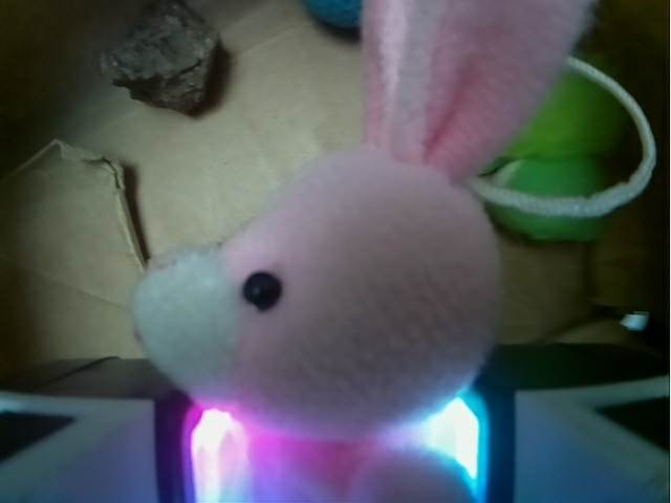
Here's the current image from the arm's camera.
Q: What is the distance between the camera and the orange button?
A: This image doesn't seem to have an orange button in it.
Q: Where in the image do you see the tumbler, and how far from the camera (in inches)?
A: There isn't a tumbler in this view.
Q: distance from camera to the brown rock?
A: 4 inches.
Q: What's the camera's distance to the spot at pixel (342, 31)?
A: 5 inches.
